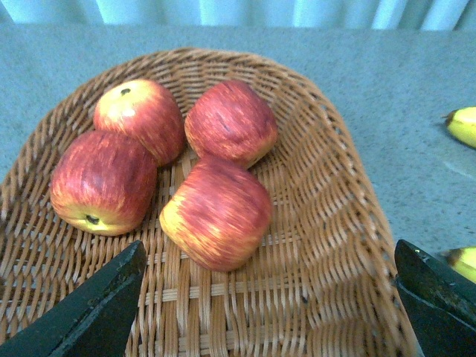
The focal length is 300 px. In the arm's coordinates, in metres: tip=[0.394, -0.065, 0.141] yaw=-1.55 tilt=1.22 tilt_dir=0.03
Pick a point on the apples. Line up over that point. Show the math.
Apples: at (219, 213)
Going straight down, the gripper lands at: (250, 328)
Error right in the picture ~ -0.020 m
Error up in the picture ~ 0.048 m
Picture right, in the arm's axes = (cos(yaw), sin(yaw)) = (cos(-1.55), sin(-1.55)) = (0.021, -1.000)
Picture up, in the arm's axes = (-sin(yaw), cos(yaw)) = (1.000, 0.021)
Move = error right * picture right + error up * picture up = -0.020 * (0.021, -1.000) + 0.048 * (1.000, 0.021) = (0.048, 0.021) m
New position = tip + move = (0.394, -0.065) + (0.048, 0.021) = (0.442, -0.044) m
Distance to move = sqrt(0.048**2 + 0.021**2) = 0.052 m
Already lined up (within 0.02 m)? 0.052 >= 0.02, so no
